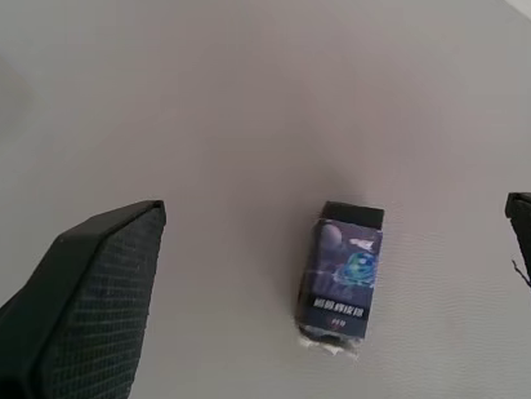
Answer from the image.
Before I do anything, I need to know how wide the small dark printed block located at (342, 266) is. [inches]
About 0.7in across.
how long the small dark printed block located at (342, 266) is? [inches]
I'd say 1.5in.
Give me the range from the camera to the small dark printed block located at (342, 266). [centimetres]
Around 13.8cm.
